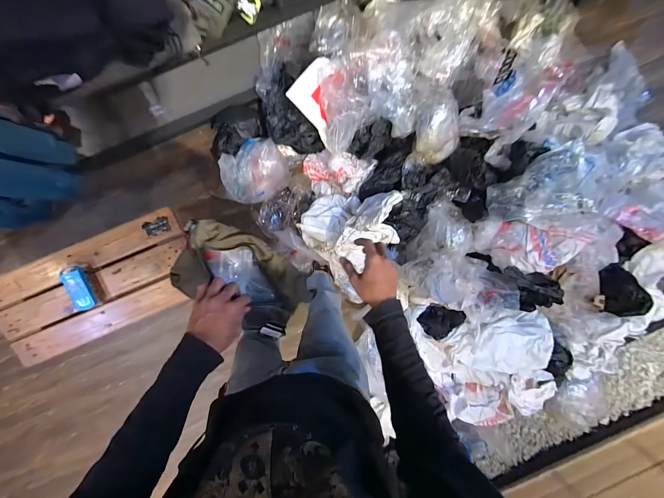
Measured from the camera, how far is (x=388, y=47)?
0.918m

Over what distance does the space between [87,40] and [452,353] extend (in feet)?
4.621

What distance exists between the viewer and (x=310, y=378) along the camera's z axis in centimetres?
52.9

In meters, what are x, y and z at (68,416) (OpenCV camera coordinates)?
(-1.302, 0.828, 1.417)

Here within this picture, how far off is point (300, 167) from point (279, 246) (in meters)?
0.366

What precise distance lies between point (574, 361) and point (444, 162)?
1.044 meters

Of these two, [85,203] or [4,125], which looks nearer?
[4,125]

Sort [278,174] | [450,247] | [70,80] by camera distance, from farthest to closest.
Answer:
[278,174] > [450,247] > [70,80]

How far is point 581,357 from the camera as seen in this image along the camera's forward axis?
1.251 meters

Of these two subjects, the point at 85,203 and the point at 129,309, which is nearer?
the point at 129,309

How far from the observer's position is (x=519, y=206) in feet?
3.356

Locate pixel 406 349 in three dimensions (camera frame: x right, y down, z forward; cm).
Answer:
(11.7, 15.7, 44.7)

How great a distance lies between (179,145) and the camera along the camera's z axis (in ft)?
3.862

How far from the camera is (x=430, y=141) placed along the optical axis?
1.012 m

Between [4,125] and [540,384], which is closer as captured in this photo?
[4,125]

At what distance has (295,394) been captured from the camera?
0.499 meters

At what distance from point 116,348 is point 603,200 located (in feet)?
7.752

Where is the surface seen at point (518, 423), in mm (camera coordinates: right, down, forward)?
(925, 866, 1420)

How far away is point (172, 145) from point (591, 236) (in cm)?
174.6

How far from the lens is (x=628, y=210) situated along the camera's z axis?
129.3 cm

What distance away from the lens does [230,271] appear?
52.8 cm

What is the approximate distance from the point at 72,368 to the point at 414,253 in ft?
5.311

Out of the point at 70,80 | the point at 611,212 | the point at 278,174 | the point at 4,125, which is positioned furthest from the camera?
the point at 611,212
